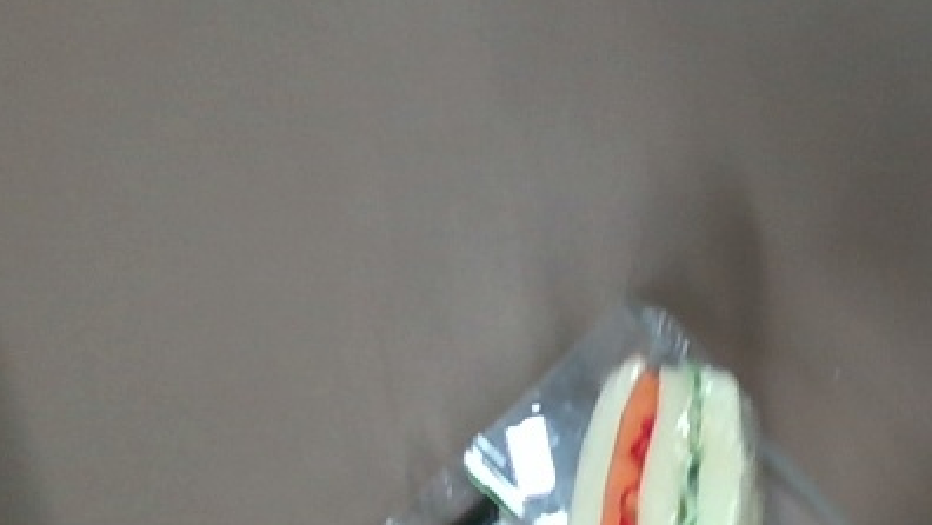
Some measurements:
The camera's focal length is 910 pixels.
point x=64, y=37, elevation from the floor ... 0.0cm
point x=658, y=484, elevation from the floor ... 19.1cm
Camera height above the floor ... 45.1cm
